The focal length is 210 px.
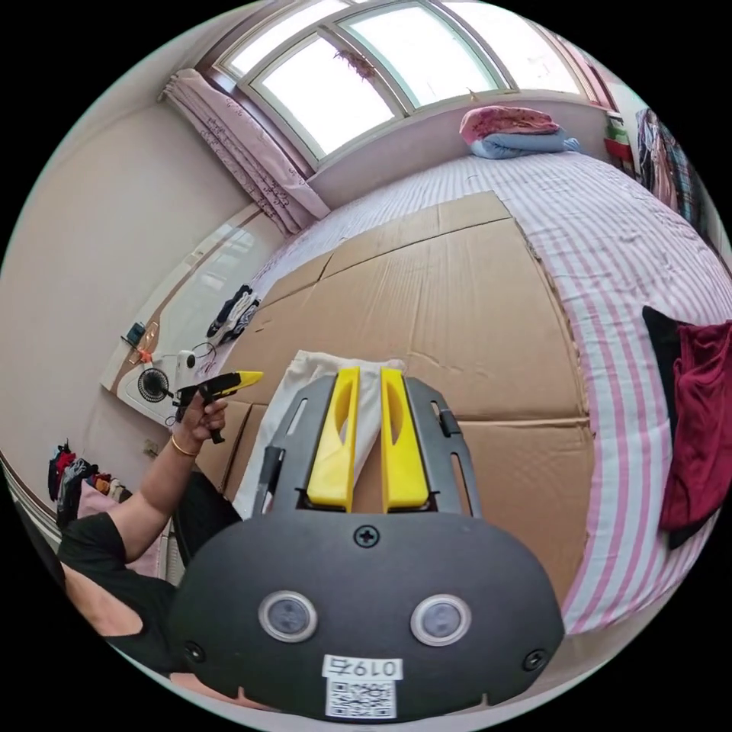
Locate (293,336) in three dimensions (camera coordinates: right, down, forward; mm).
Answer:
(-409, -192, 1138)

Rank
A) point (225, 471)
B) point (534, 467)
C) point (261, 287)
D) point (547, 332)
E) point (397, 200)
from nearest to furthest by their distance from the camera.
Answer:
point (534, 467)
point (547, 332)
point (225, 471)
point (397, 200)
point (261, 287)

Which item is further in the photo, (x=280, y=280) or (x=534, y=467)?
(x=280, y=280)

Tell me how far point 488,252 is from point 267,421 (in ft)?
3.553

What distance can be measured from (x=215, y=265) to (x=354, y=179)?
256.7cm

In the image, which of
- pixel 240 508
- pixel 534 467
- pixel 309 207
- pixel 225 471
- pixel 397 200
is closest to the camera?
pixel 534 467

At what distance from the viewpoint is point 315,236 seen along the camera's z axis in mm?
2546

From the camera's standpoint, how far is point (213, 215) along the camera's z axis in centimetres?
243.7

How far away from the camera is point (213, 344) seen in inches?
84.75

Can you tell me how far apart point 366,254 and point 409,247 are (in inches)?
13.08

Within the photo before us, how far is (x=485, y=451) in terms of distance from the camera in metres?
0.383

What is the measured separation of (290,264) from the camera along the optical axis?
7.542ft

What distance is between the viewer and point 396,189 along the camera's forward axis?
2.139 metres

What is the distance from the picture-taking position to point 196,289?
233.1cm

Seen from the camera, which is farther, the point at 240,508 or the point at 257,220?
the point at 257,220

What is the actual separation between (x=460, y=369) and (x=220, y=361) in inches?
84.94

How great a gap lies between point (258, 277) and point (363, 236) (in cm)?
219.7

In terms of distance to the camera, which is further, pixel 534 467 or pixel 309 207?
pixel 309 207

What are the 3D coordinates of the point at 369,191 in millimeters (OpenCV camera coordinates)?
(38, -2883, 2744)

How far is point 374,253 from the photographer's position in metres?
1.161

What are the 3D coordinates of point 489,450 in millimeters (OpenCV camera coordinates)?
(249, 161, 380)

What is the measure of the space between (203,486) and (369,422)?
126.4 cm

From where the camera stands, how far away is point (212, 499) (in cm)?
98.4
